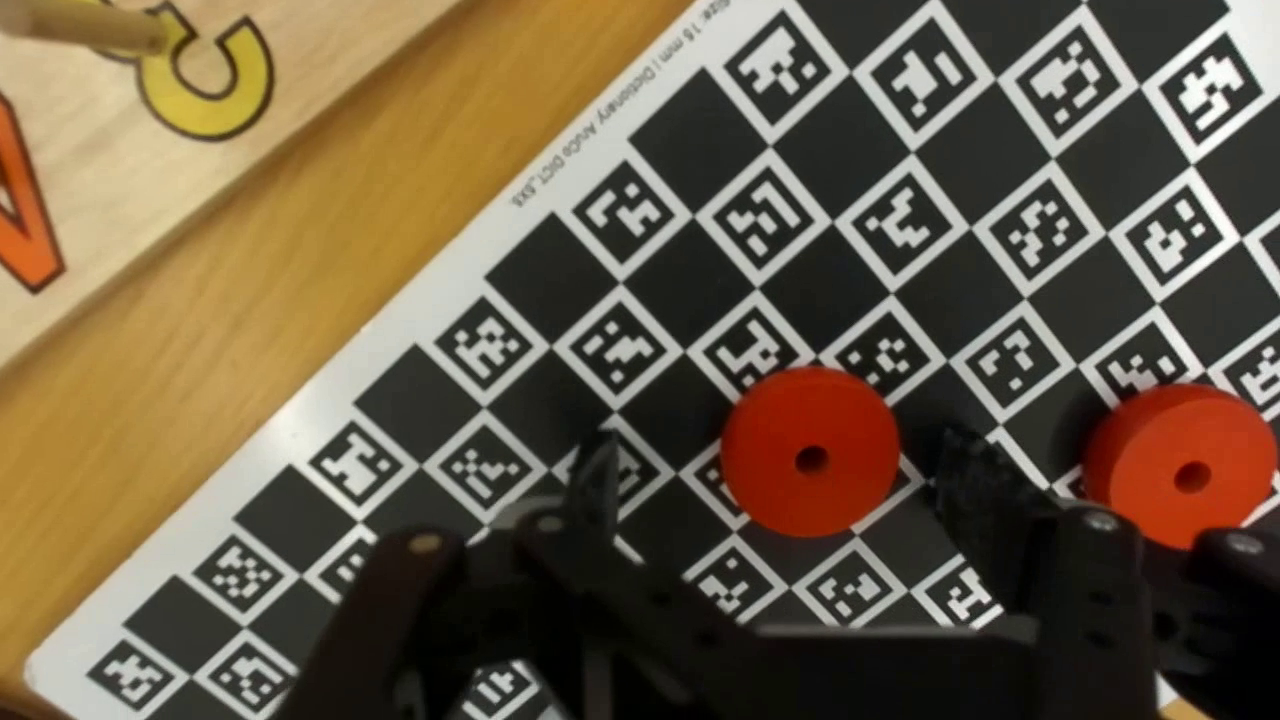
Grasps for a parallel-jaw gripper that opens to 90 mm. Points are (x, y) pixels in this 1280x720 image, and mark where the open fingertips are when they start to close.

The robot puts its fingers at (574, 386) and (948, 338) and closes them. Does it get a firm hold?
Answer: No

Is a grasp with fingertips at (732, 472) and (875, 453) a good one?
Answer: No

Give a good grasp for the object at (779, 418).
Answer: [[685, 509], [928, 374]]

